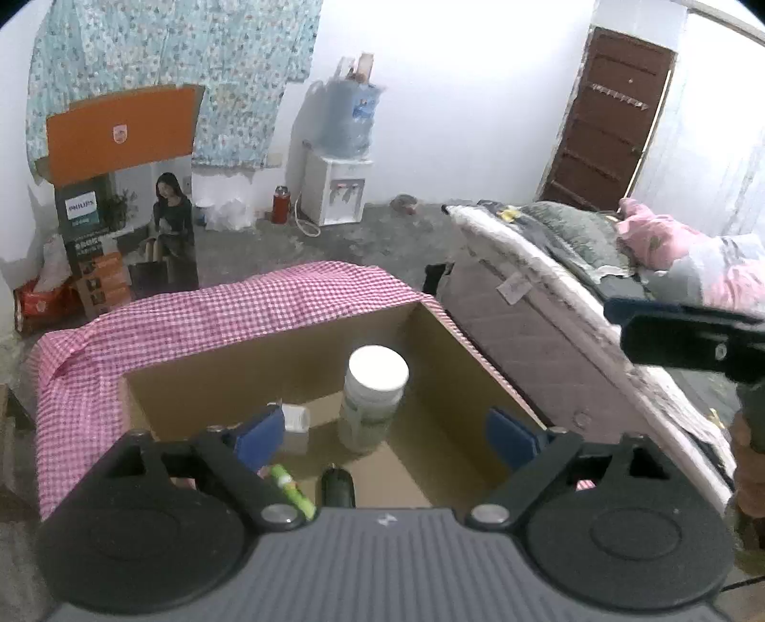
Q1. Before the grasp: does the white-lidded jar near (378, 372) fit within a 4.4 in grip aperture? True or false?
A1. True.

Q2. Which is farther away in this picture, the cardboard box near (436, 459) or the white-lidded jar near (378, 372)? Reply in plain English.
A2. The cardboard box, it's more distant.

